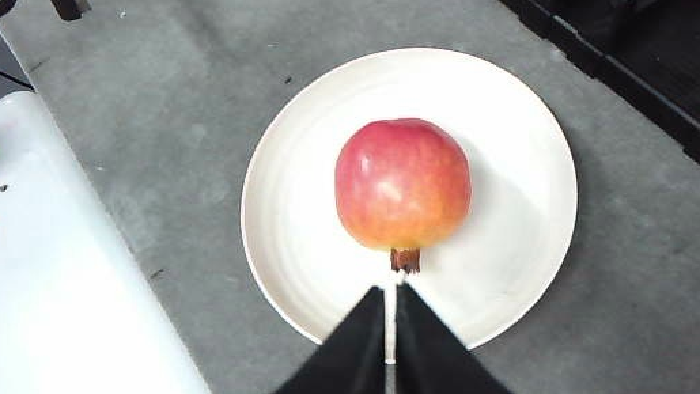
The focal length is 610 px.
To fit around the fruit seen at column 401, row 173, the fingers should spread 0.08 meters.
